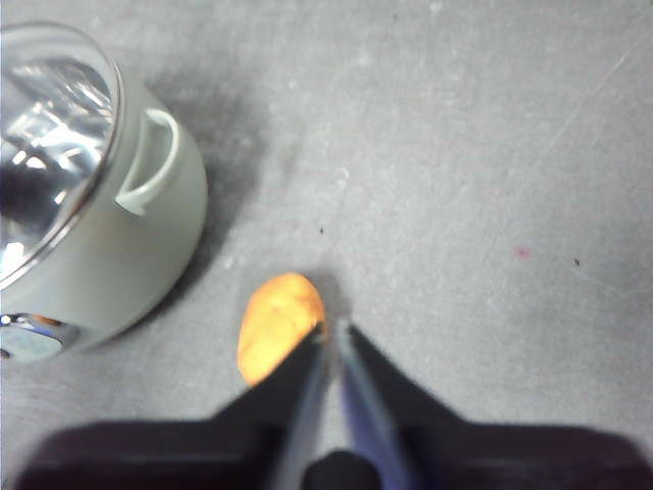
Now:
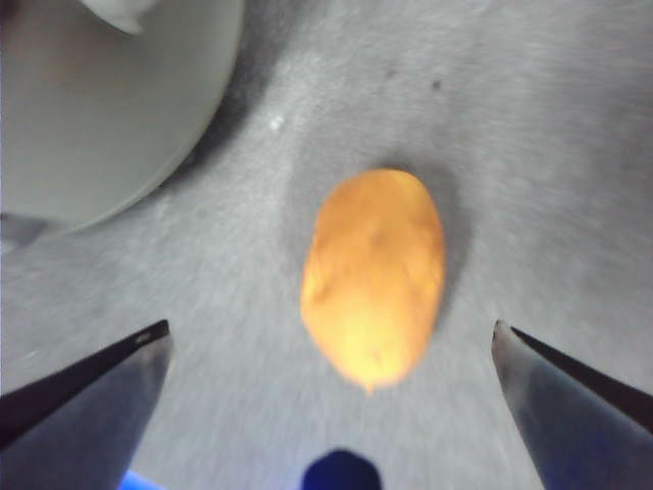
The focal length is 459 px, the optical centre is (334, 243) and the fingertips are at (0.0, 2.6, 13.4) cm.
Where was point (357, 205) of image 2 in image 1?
[268, 293]
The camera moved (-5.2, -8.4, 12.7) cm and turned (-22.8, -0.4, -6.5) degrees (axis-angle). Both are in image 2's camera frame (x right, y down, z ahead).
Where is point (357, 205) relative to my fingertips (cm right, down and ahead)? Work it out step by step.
Match in image 1: (268, 293)
Lens distortion: small
Corrected for the turn = (268, 293) rotated by (22.8, 0.4, 6.5) degrees = (274, 99)
Shift in y = 99 − 205 = -106 px
Pixels from centre = 99 − 243 = -144 px
Depth = (focal length × move down − pixels from centre × move ahead) ÷ shift = (459 × (-8.4) − (-144) × 12.7) ÷ (-106) = (-3855.6 − (-1828.8)) ÷ (-106) = -2026.8 ÷ (-106) = 19.1 cm
Right of the camera = (x − centre x) × depth ÷ focal length = (357 − 334) × 19.1 ÷ 459 = 1.0 cm
Down from the camera = (y − centre y) × depth ÷ focal length = (205 − 243) × 19.1 ÷ 459 = -1.6 cm
From the fingertips = (right, down, depth) − fingertips = (1.0, -1.6, 19.1) − (0.0, 2.6, 13.4) = (1.0, -4.2, 5.7) cm
Would closing now pinch that exact spot? no
